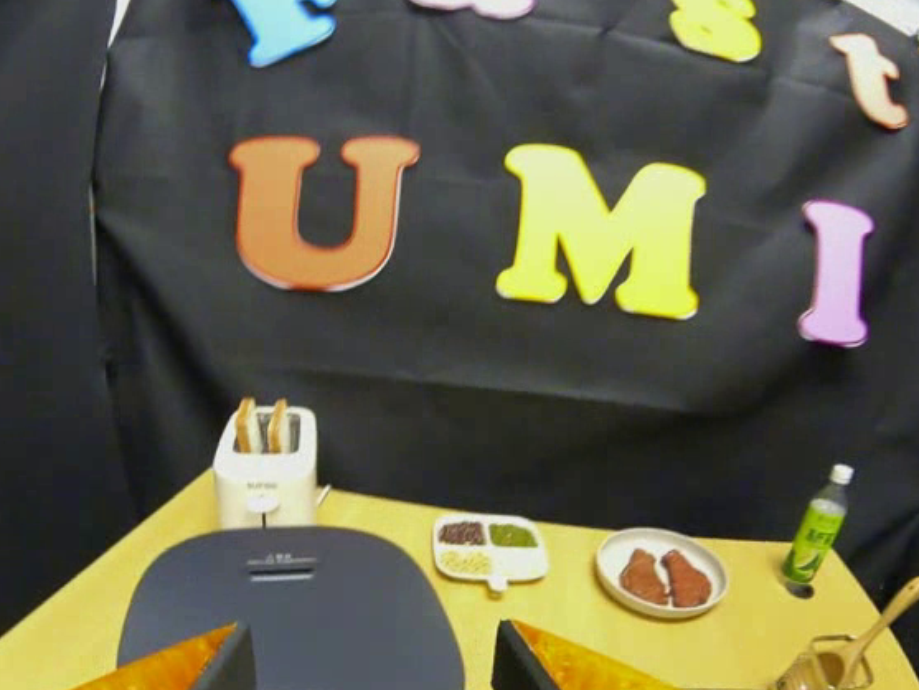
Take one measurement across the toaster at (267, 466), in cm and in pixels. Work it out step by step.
Physical size ≈ 12.1 cm
Opposite edges: (213, 468), (315, 466)
Size in pixels = √((315 − 213)² + (468 − 466)²) = 102 px
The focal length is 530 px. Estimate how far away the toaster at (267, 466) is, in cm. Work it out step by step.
Depth = focal length × physical size / size in pixels = 530 × 12.1 / 102 = 62.9 cm
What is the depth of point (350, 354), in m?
0.904
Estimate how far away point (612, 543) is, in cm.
70.7
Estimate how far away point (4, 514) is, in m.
0.755
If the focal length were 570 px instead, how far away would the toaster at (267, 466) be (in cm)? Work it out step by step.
Depth = focal length × physical size / size in pixels = 570 × 12.1 / 102 = 67.6 cm
